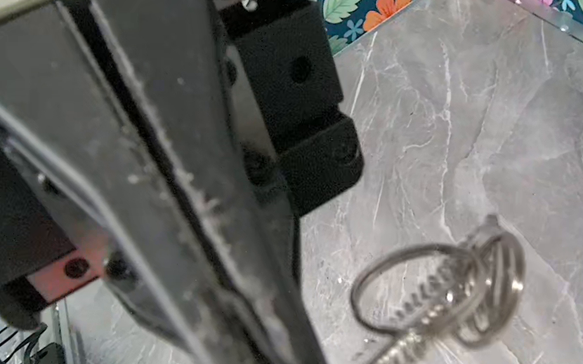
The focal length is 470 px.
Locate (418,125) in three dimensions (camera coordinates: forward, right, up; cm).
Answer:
(57.3, 16.2, 6.6)

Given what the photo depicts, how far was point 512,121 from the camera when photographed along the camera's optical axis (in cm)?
51.9

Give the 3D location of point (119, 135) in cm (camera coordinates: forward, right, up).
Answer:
(8.0, -2.6, 0.7)

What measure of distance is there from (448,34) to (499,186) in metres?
0.256

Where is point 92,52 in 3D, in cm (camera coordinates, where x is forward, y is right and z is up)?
(9.0, -3.4, 2.1)

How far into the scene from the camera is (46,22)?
0.291 ft

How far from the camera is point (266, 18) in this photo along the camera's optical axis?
12.3 cm

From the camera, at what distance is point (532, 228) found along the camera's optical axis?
0.440 meters

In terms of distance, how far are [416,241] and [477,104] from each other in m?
0.187

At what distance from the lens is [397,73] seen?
2.100 feet

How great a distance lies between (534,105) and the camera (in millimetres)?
519

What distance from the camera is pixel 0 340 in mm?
640

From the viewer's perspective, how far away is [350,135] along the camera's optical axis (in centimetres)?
13.2

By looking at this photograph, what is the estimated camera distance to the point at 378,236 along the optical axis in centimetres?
50.8

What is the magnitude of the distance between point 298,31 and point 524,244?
39.6 centimetres
